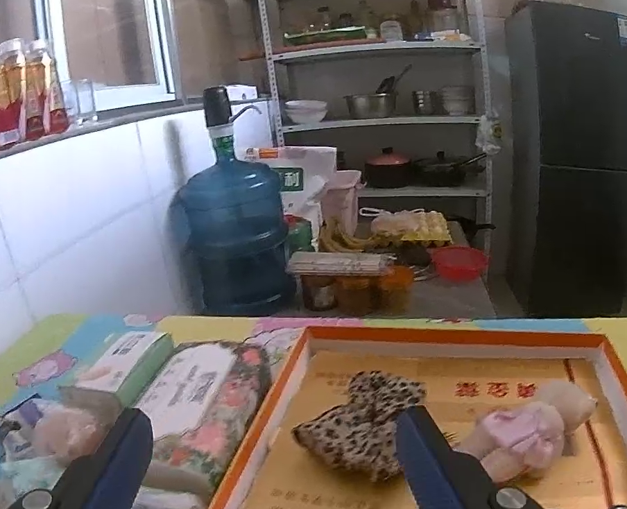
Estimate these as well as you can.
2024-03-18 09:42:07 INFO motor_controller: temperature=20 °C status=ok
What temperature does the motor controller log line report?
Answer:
The log line reports a temperature of 20 °C.
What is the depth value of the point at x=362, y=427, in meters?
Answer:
0.276 m.
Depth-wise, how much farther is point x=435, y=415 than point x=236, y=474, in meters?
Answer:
0.066 m.
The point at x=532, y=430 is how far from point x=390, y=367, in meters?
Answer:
0.159 m.
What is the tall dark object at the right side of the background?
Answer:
It is a refrigerator.
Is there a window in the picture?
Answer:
Yes, there is a window.
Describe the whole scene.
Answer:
A colorful covered surface in the foreground holds an orange-edged tray with a leopard-print cloth item and a small plush toy, with boxes and plastic packaging to the left. Behind it is a kitchen area with a large blue water bottle, food items, metal shelves of cookware and a dark refrigerator. A window is at the upper left above a white tiled wall.
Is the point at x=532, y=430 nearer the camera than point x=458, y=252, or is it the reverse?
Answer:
The point at x=532, y=430.
